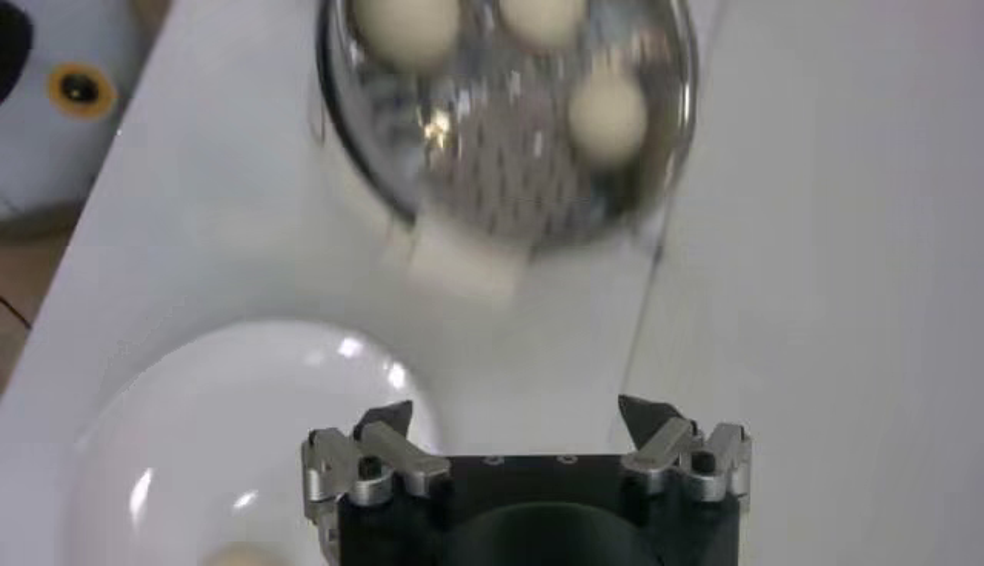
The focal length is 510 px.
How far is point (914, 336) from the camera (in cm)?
41.0
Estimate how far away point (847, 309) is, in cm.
46.0
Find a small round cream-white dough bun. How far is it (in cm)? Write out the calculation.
Pixel: (408, 28)
Endpoints: (363, 36), (457, 36)
Apparent span = 457 - 363 = 94 px
Physical span ≈ 6.7 cm
Depth = focal length * physical span / apparent span = 510 * 6.7 / 94 = 36.4 cm
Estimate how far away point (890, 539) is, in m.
0.380
